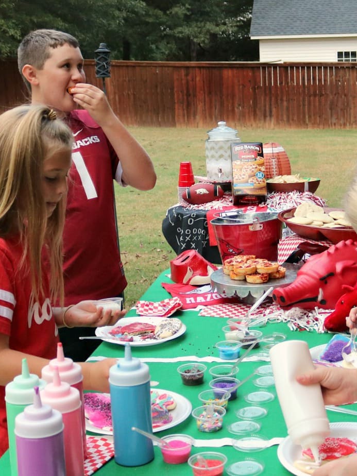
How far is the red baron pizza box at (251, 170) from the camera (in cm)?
424.2
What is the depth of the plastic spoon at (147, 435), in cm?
155.4
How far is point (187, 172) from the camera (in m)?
4.676
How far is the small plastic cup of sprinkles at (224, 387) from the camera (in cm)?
202.0
